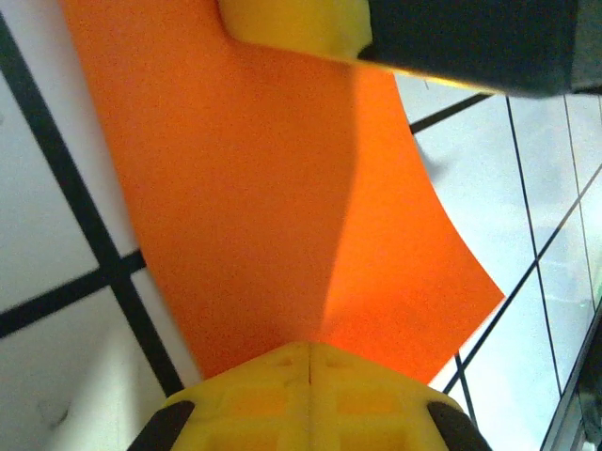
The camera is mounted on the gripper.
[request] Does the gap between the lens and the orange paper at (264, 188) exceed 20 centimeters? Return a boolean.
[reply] false
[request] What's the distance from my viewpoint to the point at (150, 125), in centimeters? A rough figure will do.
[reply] Maybe 7 centimeters.
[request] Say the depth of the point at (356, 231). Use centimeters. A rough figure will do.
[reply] The camera is 11 centimeters from the point at (356, 231).
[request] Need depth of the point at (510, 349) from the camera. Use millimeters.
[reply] I'd estimate 188 millimeters.
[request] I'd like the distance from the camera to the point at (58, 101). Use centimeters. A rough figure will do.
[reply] I'd say 6 centimeters.
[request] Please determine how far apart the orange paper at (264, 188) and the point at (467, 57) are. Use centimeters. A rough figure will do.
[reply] Somewhere around 5 centimeters.
